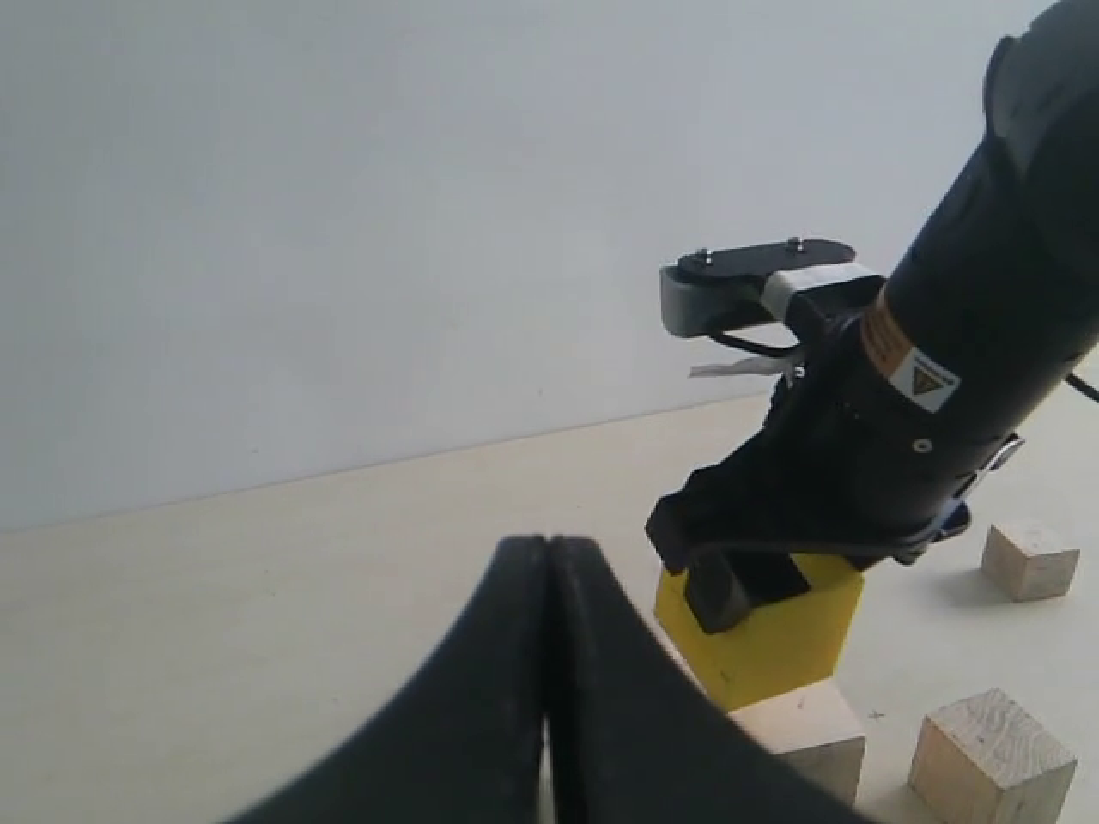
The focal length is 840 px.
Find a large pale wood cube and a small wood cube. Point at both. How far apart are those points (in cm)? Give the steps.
Large pale wood cube: at (807, 730), depth: about 39.8 cm
Small wood cube: at (1031, 560), depth: about 56.4 cm
Gap in the image plane: about 20.3 cm
Depth gap = 56.4 - 39.8 = 16.6 cm
Total distance = sqrt(gap in the image plane^2 + depth gap^2) = sqrt(20.3^2 + 16.6^2) = 26.2 cm
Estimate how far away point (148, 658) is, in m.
0.546
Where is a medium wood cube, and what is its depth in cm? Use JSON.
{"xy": [995, 756], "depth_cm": 40.7}
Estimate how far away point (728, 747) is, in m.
0.069
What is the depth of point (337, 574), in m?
0.617
